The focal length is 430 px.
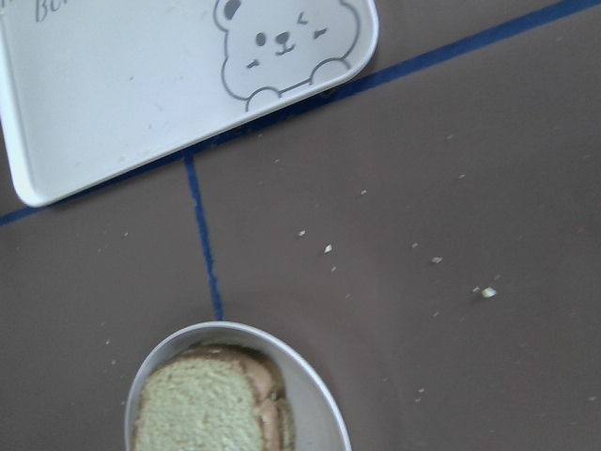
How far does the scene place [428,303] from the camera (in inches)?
11.72

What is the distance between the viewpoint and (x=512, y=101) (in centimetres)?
27.6

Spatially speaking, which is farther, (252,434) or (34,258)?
(34,258)

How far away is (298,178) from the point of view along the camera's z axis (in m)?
0.332

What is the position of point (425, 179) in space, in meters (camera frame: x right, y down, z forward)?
(0.085, -0.030, 0.297)

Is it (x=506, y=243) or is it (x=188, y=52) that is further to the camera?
(x=188, y=52)

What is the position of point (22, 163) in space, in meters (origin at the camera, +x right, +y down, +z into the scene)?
(-0.288, -0.063, 0.446)

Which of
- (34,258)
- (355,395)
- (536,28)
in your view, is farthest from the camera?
(34,258)

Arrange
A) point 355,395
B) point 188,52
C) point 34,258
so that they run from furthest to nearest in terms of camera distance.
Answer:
point 34,258 > point 188,52 > point 355,395

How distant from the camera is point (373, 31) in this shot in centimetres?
30.5

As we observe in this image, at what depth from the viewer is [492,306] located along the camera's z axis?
0.927ft

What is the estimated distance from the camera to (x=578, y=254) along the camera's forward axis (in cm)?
26.4

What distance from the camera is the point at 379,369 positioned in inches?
12.26

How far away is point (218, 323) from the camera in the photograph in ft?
1.086

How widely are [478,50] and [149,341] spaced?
350mm

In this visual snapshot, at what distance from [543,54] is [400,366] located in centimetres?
22.4

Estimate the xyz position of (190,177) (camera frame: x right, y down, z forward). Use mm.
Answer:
(-95, -40, 369)

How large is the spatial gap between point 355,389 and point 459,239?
13.3 cm

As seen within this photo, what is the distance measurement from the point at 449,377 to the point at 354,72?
8.66 inches

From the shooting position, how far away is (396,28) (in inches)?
11.86

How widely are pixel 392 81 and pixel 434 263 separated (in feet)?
0.426

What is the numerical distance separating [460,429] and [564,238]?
0.469ft

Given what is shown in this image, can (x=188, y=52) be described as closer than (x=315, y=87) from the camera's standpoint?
No
